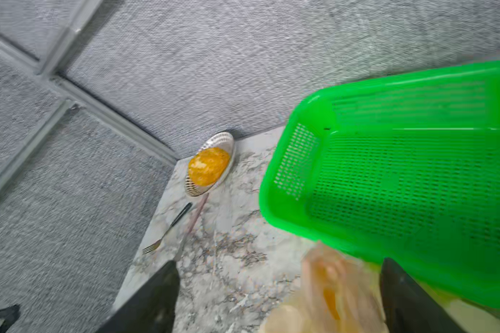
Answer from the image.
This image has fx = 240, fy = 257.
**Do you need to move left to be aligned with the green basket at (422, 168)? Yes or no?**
No

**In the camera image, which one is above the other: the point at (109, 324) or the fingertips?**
The fingertips

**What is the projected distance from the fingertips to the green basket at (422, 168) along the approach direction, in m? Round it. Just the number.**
0.27

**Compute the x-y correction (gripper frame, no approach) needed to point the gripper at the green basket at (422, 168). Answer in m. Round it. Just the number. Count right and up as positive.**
(0.23, -0.13)

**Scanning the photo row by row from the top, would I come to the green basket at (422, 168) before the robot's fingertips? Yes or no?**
Yes

